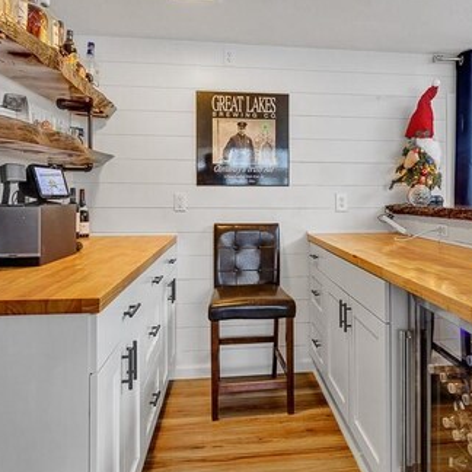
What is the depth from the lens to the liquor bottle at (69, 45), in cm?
212.0
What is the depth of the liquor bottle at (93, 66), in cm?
260.8
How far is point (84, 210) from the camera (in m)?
2.648
